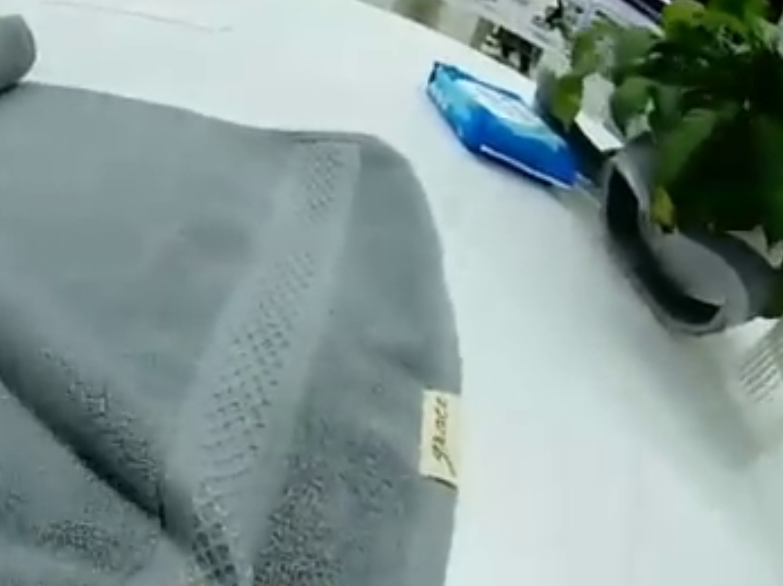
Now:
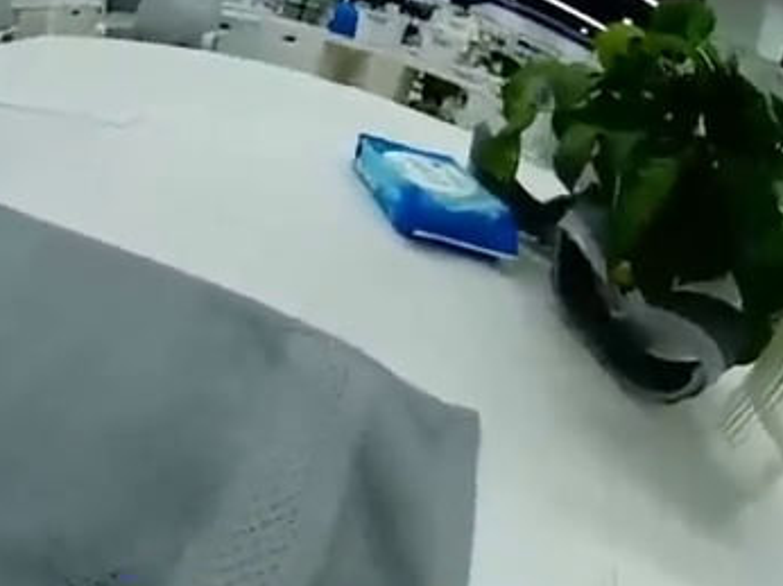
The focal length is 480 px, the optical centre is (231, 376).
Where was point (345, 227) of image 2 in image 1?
[415, 136]
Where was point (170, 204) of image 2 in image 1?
[257, 96]
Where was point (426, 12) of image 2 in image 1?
out of view
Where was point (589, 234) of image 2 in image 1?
[637, 172]
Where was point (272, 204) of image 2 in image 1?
[350, 108]
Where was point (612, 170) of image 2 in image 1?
[662, 121]
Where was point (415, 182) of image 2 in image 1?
[484, 106]
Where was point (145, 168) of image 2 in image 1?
[233, 66]
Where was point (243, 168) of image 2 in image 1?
[323, 77]
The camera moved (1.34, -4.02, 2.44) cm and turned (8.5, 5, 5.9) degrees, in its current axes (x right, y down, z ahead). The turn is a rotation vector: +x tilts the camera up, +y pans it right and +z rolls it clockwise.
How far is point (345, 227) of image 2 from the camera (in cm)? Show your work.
In image 1: (415, 136)
Lens distortion: too large to triangulate
Depth ≈ 32.3 cm
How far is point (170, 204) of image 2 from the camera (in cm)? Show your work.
In image 1: (257, 96)
Lens distortion: too large to triangulate
Depth ≈ 30.6 cm
